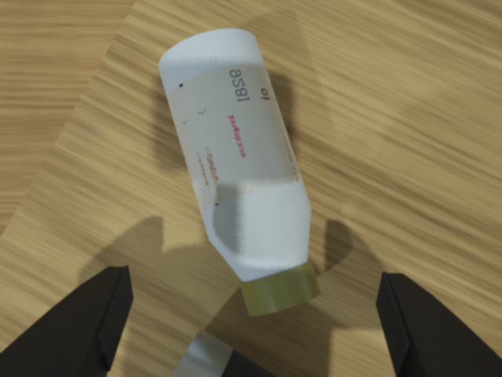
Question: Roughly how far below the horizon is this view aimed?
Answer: 83°

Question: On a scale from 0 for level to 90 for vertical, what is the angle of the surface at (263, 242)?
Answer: 23°

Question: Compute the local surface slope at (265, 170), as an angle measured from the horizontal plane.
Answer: 20°

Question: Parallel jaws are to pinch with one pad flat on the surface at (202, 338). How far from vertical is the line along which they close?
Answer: 76°

